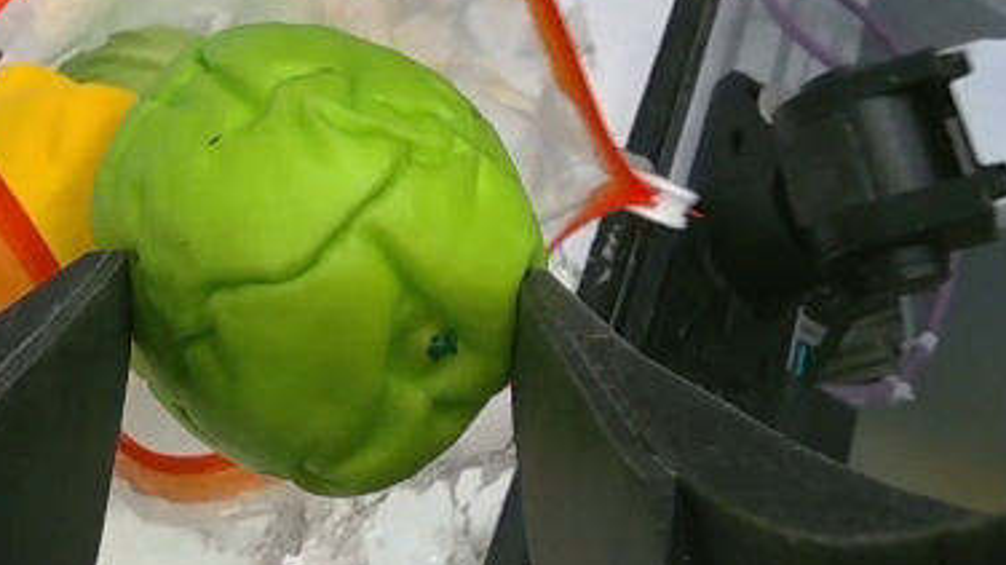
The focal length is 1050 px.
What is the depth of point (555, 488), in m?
0.11
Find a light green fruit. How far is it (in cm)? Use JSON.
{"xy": [325, 218], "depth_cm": 12.6}
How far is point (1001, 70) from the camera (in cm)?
37.9
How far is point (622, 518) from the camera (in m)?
0.08
